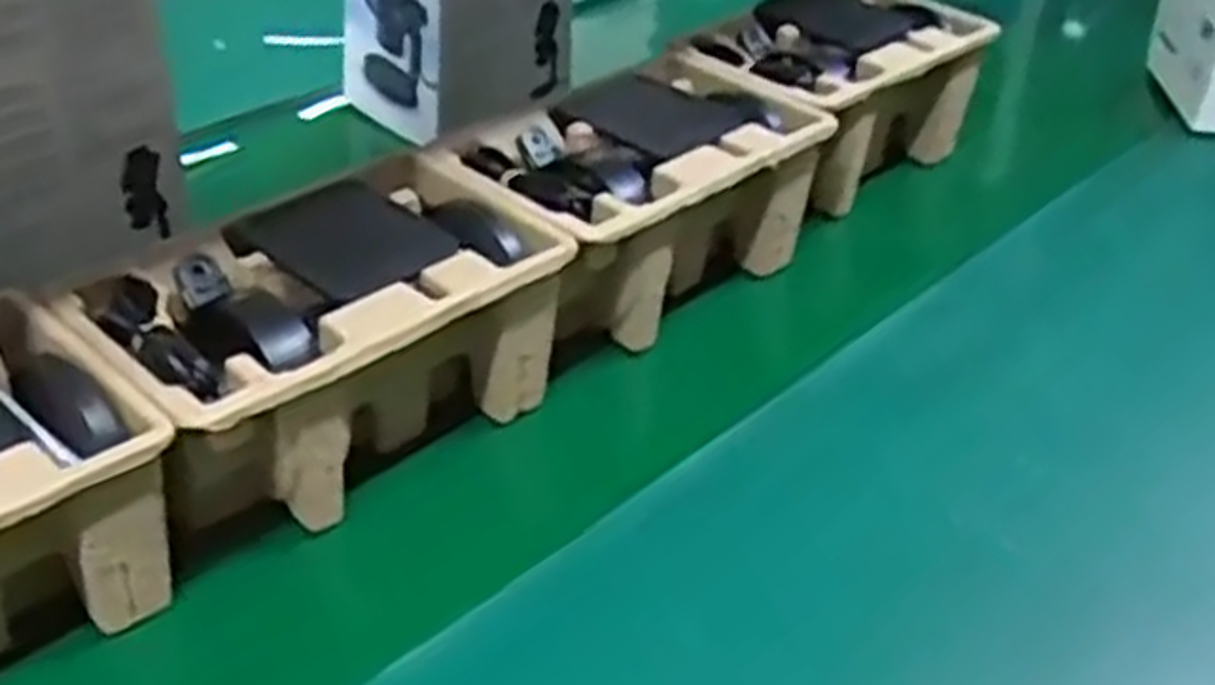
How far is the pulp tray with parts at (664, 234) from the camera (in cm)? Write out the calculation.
Opposite edges: (667, 53), (561, 337)
Actual size ≈ 19.6 cm
Size in pixels = √((667 − 561)² + (337 − 53)²) = 303 px
Focal length ≈ 1250 px
Depth = focal length × actual size / size in pixels = 1250 × 19.6 / 303 = 80.9 cm
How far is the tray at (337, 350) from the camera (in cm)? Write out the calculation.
Opposite edges: (166, 415), (577, 244)
Actual size ≈ 23.4 cm
Size in pixels = √((577 − 166)² + (415 − 244)²) = 445 px
Depth = focal length × actual size / size in pixels = 1250 × 23.4 / 445 = 65.7 cm
